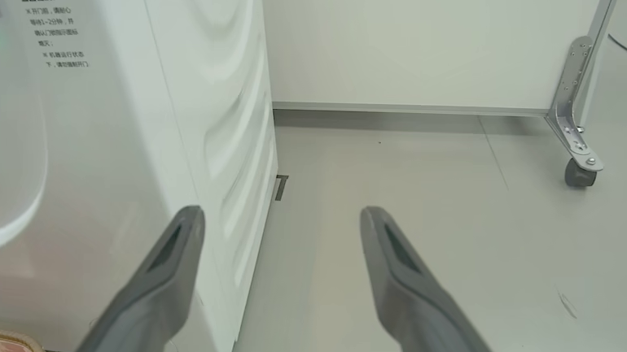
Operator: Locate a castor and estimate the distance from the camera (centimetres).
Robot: (575, 167), 79.7 cm
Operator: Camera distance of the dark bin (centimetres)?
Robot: No dark bin in view
